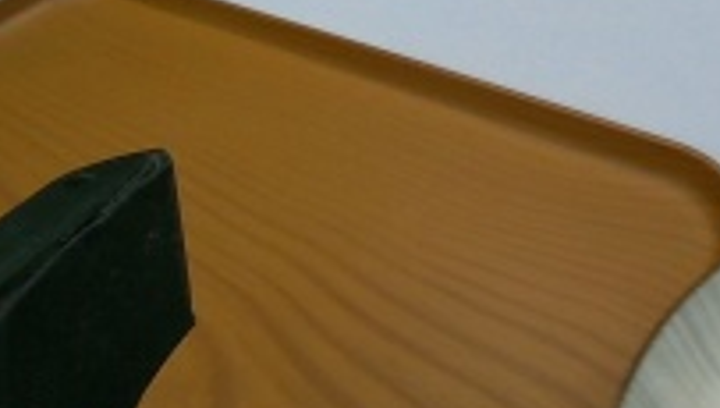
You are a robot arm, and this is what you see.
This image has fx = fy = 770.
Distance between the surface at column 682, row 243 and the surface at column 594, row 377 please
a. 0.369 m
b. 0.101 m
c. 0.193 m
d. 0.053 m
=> d
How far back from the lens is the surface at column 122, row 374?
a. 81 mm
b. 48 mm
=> a
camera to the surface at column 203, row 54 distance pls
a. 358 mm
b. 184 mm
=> a
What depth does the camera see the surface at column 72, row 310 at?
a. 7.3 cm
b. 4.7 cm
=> a
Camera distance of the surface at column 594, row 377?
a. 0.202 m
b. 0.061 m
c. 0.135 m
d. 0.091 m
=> a
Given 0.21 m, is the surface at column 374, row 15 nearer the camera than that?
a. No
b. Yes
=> a
